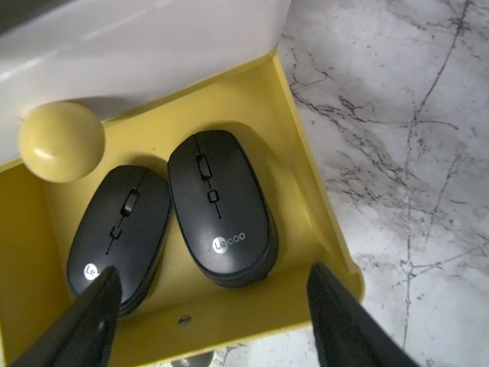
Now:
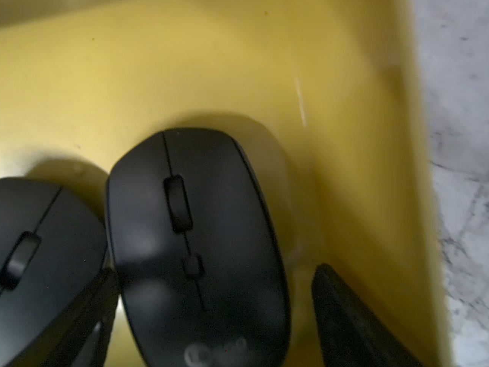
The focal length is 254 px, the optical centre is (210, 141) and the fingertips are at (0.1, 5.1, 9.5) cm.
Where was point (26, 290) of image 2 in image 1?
[134, 217]
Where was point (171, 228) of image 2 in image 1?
[201, 179]
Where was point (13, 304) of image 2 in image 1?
[128, 224]
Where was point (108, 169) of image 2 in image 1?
[168, 158]
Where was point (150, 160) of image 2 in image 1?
[188, 148]
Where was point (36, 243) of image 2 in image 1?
[137, 195]
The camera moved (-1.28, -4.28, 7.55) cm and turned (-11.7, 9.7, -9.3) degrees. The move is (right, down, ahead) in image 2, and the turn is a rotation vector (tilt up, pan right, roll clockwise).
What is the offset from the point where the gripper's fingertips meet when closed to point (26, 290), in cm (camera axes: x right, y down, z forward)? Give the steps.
In image 1: (134, 217)
Lens distortion: small
Corrected for the turn = (134, 217) rotated by (11.7, -9.7, 9.3) degrees = (80, 149)
Shift in y = 149 - 290 = -141 px
Pixels from centre = 149 - 141 = 8 px
Depth = (focal length * move down - pixels from centre * move ahead) / shift = (254 * (-4.28) - 8 * 7.55) / (-141) = (-1087.12 - 60.4) / (-141) = -1147.52 / (-141) = 8.1 cm
Right of the camera: about -5.9 cm
Down from the camera: about 4.5 cm
From the fingertips = (right, down, depth) - fingertips = (-5.9, 4.5, 8.1) - (0.1, 5.1, 9.5) = (-6.0, -0.6, -1.4) cm
Between the fingers? no
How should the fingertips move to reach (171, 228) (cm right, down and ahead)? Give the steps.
In image 1: (201, 179)
Lens distortion: small
Corrected for the turn = (201, 179) rotated by (11.7, -9.7, 9.3) degrees = (156, 122)
Shift in y = 122 - 228 = -106 px
Pixels from centre = 122 - 141 = -19 px
Depth = (focal length * move down - pixels from centre * move ahead) / shift = (254 * (-4.28) - (-19) * 7.55) / (-106) = (-1087.12 - (-143.45)) / (-106) = -943.67 / (-106) = 8.9 cm
Right of the camera: about -1.4 cm
Down from the camera: about 2.9 cm
From the fingertips = (right, down, depth) - fingertips = (-1.4, 2.9, 8.9) - (0.1, 5.1, 9.5) = (-1.5, -2.2, -0.6) cm
Between the fingers? no
